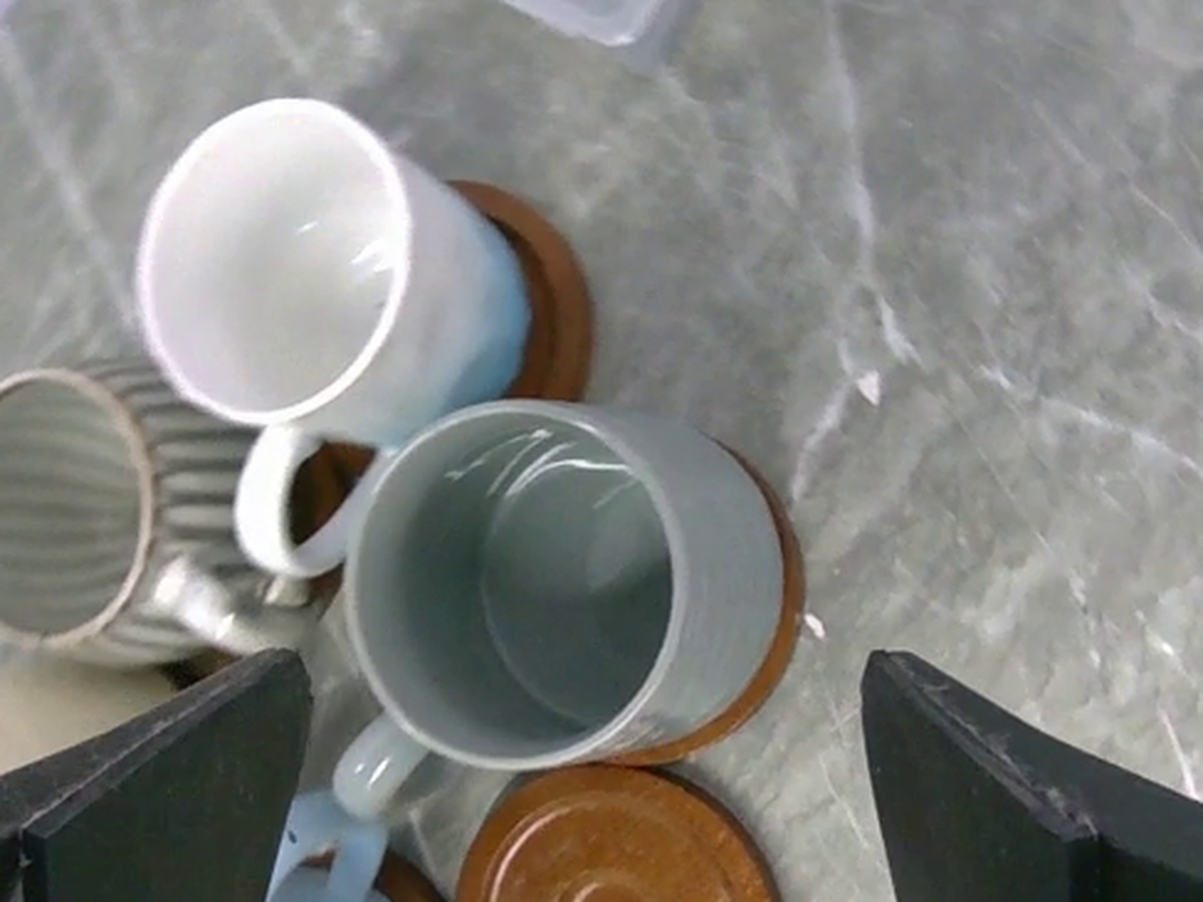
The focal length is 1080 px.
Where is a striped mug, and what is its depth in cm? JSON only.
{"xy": [92, 468], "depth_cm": 36.2}
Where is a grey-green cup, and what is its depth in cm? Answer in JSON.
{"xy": [564, 579], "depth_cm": 34.8}
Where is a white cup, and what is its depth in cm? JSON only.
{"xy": [332, 282], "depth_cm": 34.8}
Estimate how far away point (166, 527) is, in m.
0.313
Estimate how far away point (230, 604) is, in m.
0.309
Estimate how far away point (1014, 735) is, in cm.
10.6
